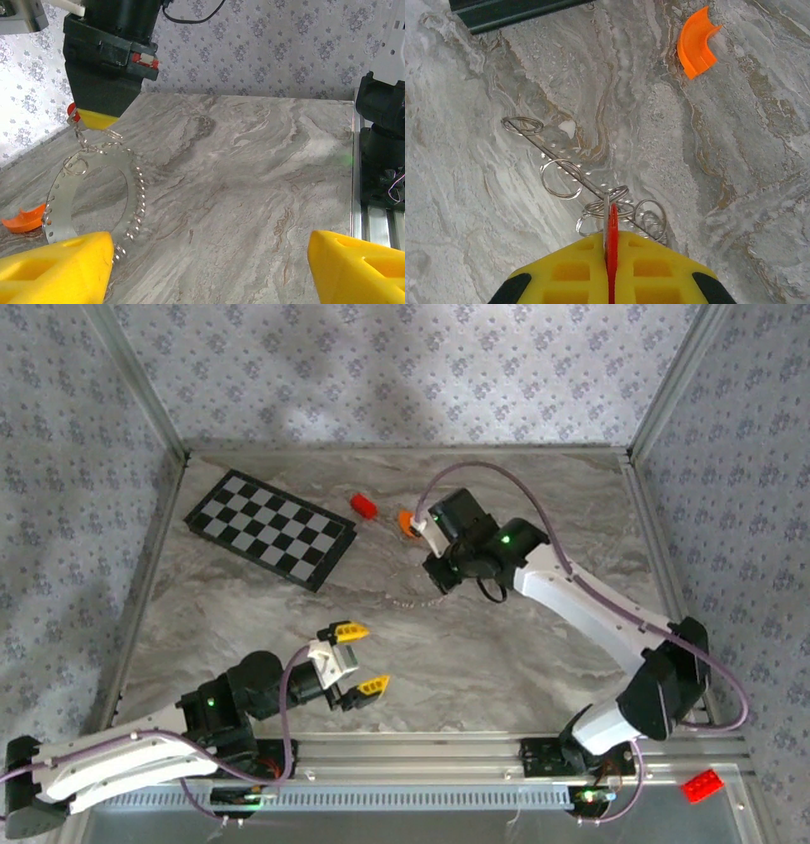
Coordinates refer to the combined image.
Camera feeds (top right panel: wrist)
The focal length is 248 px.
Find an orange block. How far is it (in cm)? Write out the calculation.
Location: (696, 41)
Edges: (678, 57), (722, 26)
Apparent size = √((722 − 678)² + (57 − 26)²) = 54 px
Real size ≈ 6.6 cm
Distance = focal length × real size ÷ apparent size = 248 × 6.6 ÷ 54 = 30.3 cm
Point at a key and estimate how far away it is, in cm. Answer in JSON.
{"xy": [612, 222], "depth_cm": 7.1}
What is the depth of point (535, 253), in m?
0.268
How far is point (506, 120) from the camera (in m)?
0.285
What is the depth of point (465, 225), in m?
0.268
